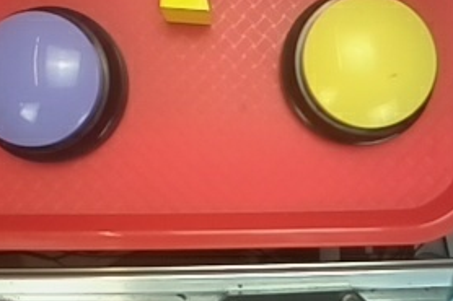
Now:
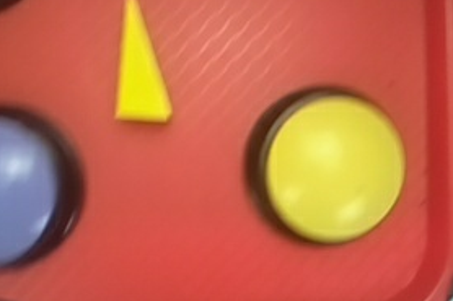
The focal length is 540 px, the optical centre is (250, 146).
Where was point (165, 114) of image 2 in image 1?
[205, 11]
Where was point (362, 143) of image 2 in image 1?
[394, 35]
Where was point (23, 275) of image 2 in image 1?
[70, 168]
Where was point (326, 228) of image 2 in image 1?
[363, 122]
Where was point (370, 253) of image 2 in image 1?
[405, 155]
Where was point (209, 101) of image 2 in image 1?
[246, 8]
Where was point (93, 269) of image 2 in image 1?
[135, 165]
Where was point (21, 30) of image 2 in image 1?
out of view
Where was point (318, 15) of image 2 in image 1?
out of view
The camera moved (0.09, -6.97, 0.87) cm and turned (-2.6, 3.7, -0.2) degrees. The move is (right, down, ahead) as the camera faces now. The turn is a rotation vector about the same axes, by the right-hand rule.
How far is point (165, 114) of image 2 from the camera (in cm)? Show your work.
Match in image 1: (205, 11)
Lens distortion: small
Corrected for the turn = (205, 11) rotated by (2.6, -3.7, 0.2) degrees = (169, -17)
Disparity in y = -17 − 114 = -131 px
Pixels from centre = -17 − 146 = -163 px
Depth = (focal length × move down − pixels from centre × move ahead) / disparity = (540 × (-6.97) − (-163) × 0.87) / (-131) = (-3763.8 − (-141.81)) / (-131) = -3621.99 / (-131) = 27.6 cm
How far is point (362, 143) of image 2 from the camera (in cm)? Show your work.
Match in image 1: (394, 35)
Lens distortion: small
Corrected for the turn = (394, 35) rotated by (2.6, -3.7, 0.2) degrees = (359, 12)
Disparity in y = 12 − 143 = -131 px
Pixels from centre = 12 − 146 = -134 px
Depth = (focal length × move down − pixels from centre × move ahead) / disparity = (540 × (-6.97) − (-134) × 0.87) / (-131) = (-3763.8 − (-116.58)) / (-131) = -3647.22 / (-131) = 27.8 cm
